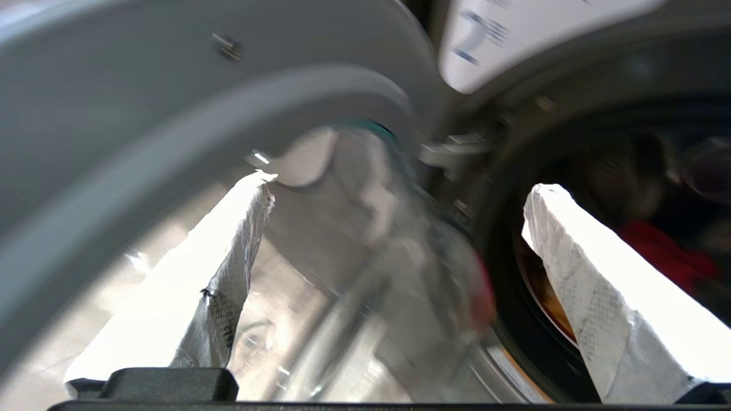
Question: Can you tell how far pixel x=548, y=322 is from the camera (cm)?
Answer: 53.5 cm

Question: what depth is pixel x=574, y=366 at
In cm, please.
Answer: 49.8 cm

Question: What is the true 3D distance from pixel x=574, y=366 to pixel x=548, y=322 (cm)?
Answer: 6.4 cm

